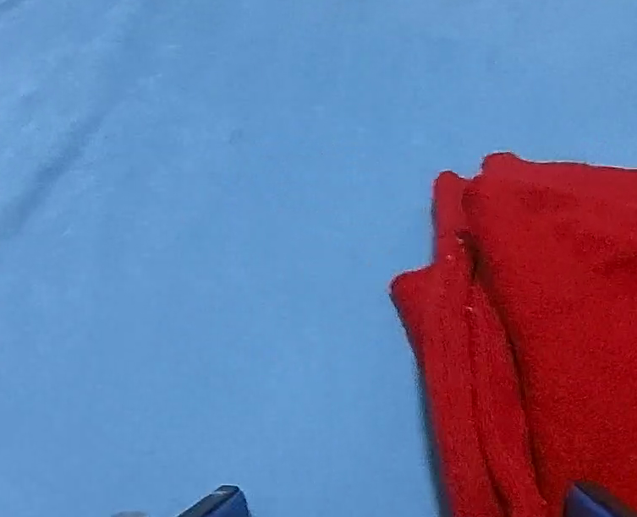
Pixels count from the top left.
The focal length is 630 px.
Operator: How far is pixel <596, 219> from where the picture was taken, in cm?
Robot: 19.9 cm
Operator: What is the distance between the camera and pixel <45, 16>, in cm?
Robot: 40.5 cm
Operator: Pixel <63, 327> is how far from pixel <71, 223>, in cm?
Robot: 5.5 cm
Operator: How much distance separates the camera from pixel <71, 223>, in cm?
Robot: 22.9 cm
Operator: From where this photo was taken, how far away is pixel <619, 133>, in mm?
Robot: 286 mm
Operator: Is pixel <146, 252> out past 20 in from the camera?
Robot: no
